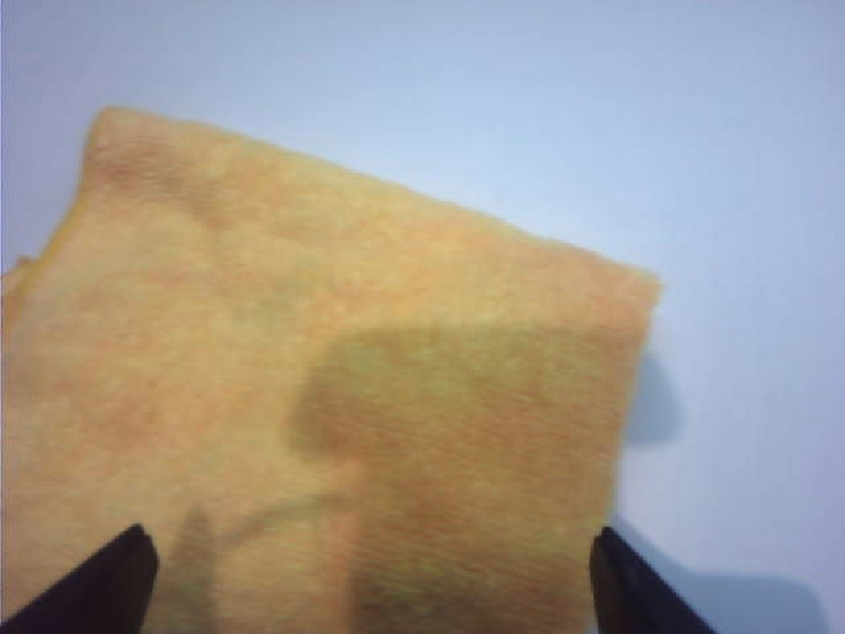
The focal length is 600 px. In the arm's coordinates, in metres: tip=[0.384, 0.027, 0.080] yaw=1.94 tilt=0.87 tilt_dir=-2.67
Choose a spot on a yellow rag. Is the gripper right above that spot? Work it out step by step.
Yellow rag: at (330, 383)
Where the gripper would land: (398, 542)
Error right in the image ≈ -0.016 m
Error up in the image ≈ 0.031 m
Image right, in the arm's axes = (cos(yaw), sin(yaw)) = (cos(1.94), sin(1.94)) = (-0.361, 0.933)
Image up, in the arm's axes = (-sin(yaw), cos(yaw)) = (-0.933, -0.361)
Move = error right · image right + error up · image up = -0.016 · (-0.361, 0.933) + 0.031 · (-0.933, -0.361) = (-0.023, -0.026) m
Target = tip + move = (0.384, 0.027) + (-0.023, -0.026) = (0.361, 0.001) m
Length of the move = √((-0.023)² + (-0.026)²) = 0.035 m
Lined up (within 0.02 m)? 0.035 ≥ 0.02, so no
